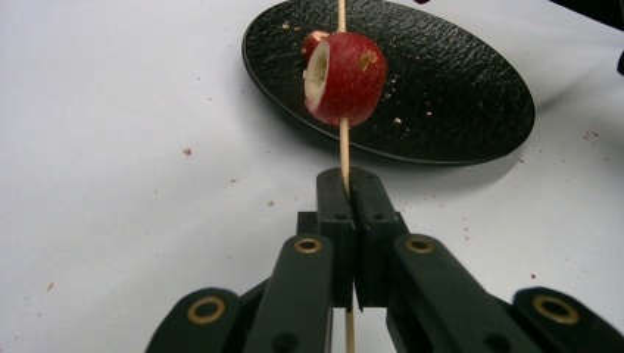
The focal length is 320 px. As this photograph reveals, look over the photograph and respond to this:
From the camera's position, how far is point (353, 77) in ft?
0.278

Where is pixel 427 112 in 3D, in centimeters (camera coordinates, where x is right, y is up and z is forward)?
(7.8, 4.4, 21.6)

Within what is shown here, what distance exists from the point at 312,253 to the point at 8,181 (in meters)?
0.163

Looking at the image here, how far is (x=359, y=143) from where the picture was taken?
16.6cm

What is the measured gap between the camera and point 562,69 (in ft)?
1.036

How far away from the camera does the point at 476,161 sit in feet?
0.565

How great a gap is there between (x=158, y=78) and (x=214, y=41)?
0.205ft

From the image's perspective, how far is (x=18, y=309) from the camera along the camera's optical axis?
0.116m

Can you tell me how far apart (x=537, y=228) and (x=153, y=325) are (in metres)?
0.196

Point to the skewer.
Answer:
(342, 147)

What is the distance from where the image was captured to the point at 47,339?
11.2 centimetres

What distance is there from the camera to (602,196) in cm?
20.2

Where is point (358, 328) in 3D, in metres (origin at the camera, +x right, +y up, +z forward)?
(0.018, -0.059, 0.124)

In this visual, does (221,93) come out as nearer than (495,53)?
Yes

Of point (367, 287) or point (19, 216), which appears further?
point (19, 216)

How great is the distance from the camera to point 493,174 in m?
0.201

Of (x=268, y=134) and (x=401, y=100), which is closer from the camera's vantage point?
(x=268, y=134)

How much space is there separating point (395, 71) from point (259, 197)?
0.154 meters
